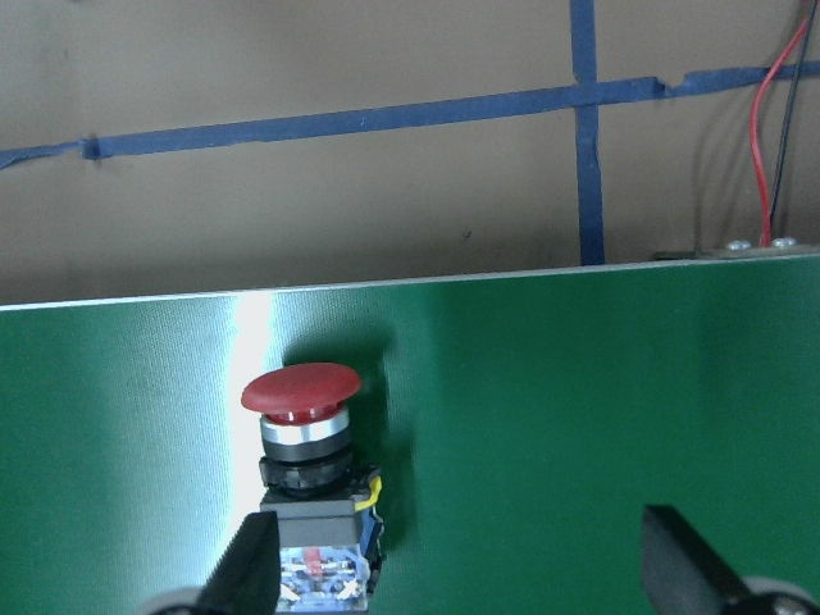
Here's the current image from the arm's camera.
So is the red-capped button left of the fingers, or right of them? Left
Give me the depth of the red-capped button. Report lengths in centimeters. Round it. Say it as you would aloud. Nineteen centimetres
